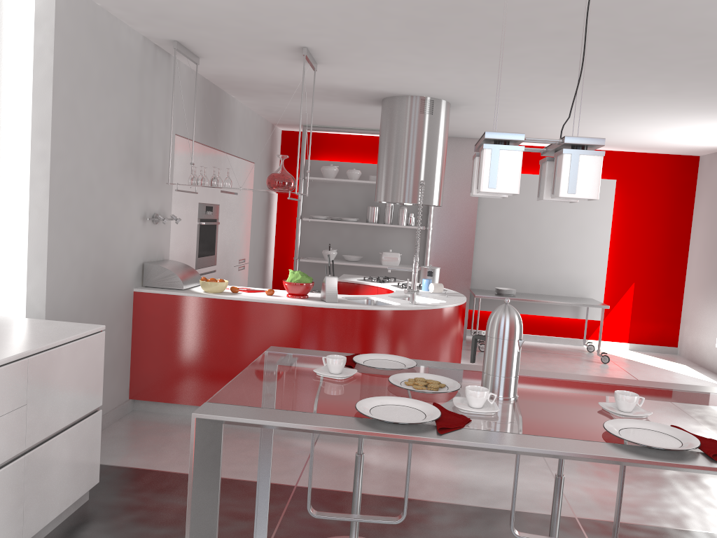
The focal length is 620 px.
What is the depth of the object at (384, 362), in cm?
208.2
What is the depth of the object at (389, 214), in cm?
771.9
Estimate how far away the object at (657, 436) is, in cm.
151.4
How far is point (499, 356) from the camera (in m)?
1.748
